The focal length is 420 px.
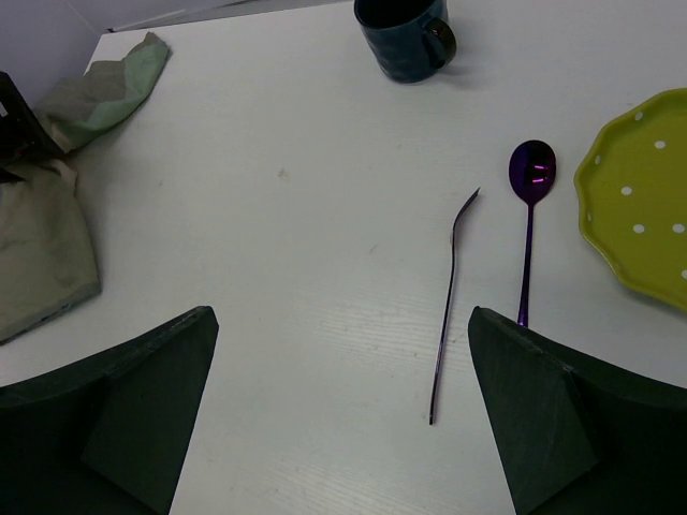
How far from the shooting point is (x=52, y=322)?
0.56m

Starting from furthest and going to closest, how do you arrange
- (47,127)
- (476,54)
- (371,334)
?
1. (47,127)
2. (476,54)
3. (371,334)

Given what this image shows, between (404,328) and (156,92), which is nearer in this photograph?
(404,328)

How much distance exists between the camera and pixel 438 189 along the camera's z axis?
1.371 feet

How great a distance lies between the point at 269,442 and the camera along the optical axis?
1.302ft

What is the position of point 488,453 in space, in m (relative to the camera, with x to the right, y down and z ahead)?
(0.117, 0.154, 0.328)

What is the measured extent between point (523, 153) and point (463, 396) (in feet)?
0.71

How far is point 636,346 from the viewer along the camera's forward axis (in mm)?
315

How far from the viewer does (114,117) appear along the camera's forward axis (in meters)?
0.64

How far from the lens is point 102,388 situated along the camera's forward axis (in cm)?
8.1

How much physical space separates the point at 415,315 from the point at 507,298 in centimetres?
8.0

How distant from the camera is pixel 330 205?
0.46 metres

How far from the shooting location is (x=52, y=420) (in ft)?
0.22

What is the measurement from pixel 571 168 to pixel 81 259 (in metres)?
0.59

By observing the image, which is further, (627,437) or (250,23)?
(250,23)

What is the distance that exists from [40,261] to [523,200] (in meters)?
0.63

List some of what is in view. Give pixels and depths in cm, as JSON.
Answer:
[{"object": "yellow-green dotted plate", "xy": [639, 205], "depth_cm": 33.9}, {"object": "purple fork", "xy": [448, 305], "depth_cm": 37.6}, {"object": "purple spoon", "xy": [528, 215], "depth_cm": 37.3}]

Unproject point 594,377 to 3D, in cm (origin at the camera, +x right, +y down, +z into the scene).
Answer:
(4.9, 2.4, 8.1)
